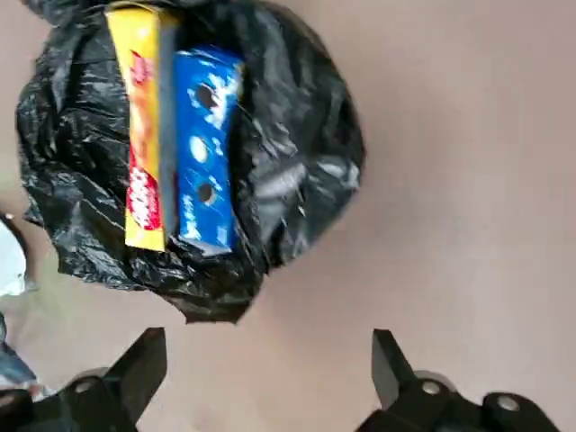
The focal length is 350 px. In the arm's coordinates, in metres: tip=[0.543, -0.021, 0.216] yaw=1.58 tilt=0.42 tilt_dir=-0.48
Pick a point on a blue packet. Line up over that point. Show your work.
Blue packet: pixel (207, 72)
Where the gripper would land: (324, 183)
Error right in the image ≈ -0.090 m
Error up in the image ≈ 0.092 m
Image right, in the arm's axes = (cos(yaw), sin(yaw)) = (cos(1.58), sin(1.58)) = (-0.009, 1.000)
Image up, in the arm's axes = (-sin(yaw), cos(yaw)) = (-1.000, -0.009)
Move = error right * image right + error up * image up = -0.090 * (-0.009, 1.000) + 0.092 * (-1.000, -0.009) = (-0.091, -0.091) m
Goal = tip + move = (0.543, -0.021) + (-0.091, -0.091) = (0.452, -0.112) m
Length of the move = sqrt((-0.091)^2 + (-0.091)^2) = 0.129 m
Lined up to begin with (within 0.02 m)? 0.129 >= 0.02, so no
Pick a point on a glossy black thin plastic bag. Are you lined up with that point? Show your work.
Glossy black thin plastic bag: pixel (297, 157)
Where the gripper would land: (324, 183)
Error right in the image ≈ -0.011 m
Error up in the image ≈ 0.044 m
Image right, in the arm's axes = (cos(yaw), sin(yaw)) = (cos(1.58), sin(1.58)) = (-0.009, 1.000)
Image up, in the arm's axes = (-sin(yaw), cos(yaw)) = (-1.000, -0.009)
Move = error right * image right + error up * image up = -0.011 * (-0.009, 1.000) + 0.044 * (-1.000, -0.009) = (-0.044, -0.011) m
Goal = tip + move = (0.543, -0.021) + (-0.044, -0.011) = (0.499, -0.032) m
Length of the move = sqrt((-0.044)^2 + (-0.011)^2) = 0.045 m
Lined up (within 0.02 m)? 0.045 >= 0.02, so no
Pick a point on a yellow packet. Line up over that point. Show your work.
Yellow packet: pixel (142, 29)
Where the gripper would land: (324, 183)
Error right in the image ≈ -0.123 m
Error up in the image ≈ 0.122 m
Image right, in the arm's axes = (cos(yaw), sin(yaw)) = (cos(1.58), sin(1.58)) = (-0.009, 1.000)
Image up, in the arm's axes = (-sin(yaw), cos(yaw)) = (-1.000, -0.009)
Move = error right * image right + error up * image up = -0.123 * (-0.009, 1.000) + 0.122 * (-1.000, -0.009) = (-0.121, -0.124) m
Goal = tip + move = (0.543, -0.021) + (-0.121, -0.124) = (0.422, -0.145) m
Length of the move = sqrt((-0.121)^2 + (-0.124)^2) = 0.173 m
Lined up to begin with (within 0.02 m)? 0.173 >= 0.02, so no
